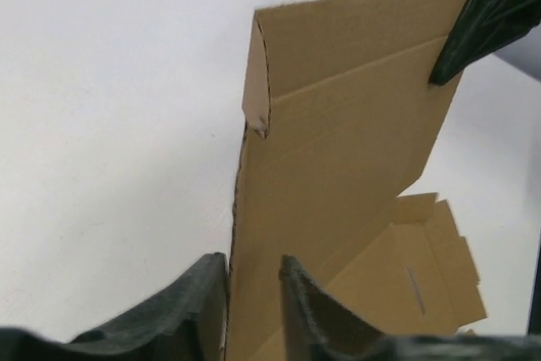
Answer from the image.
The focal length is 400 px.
Operator: Find: distance between gripper tips and the cardboard at [345, 115].
(A) 0.118 meters
(B) 0.078 meters
Robot: B
